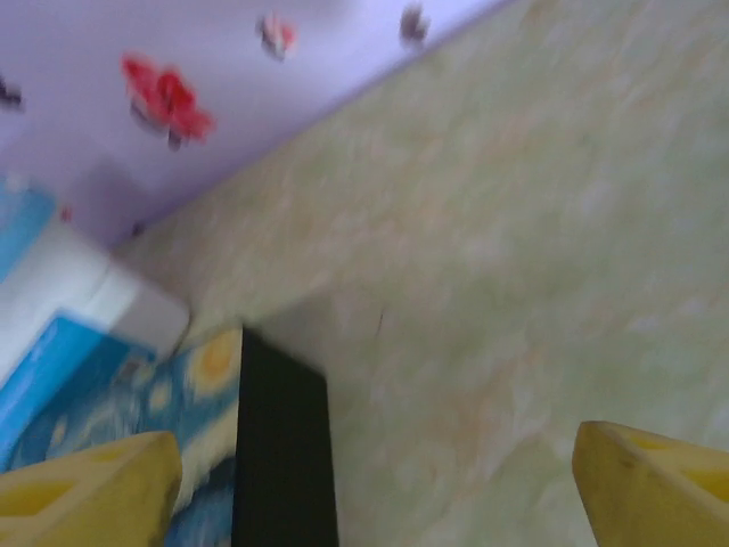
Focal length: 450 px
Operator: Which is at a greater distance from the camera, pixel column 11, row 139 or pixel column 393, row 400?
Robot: pixel column 11, row 139
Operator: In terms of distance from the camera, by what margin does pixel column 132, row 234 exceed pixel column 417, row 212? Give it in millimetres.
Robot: 306 millimetres
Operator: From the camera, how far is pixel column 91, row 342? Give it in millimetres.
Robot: 382 millimetres
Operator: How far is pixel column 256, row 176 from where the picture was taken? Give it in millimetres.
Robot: 546 millimetres
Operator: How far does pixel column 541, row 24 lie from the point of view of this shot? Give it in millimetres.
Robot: 403 millimetres
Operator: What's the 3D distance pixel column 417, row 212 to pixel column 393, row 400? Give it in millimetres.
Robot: 155 millimetres
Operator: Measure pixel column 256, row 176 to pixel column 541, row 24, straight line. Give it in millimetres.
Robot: 346 millimetres
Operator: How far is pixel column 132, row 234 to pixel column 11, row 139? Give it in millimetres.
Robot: 185 millimetres
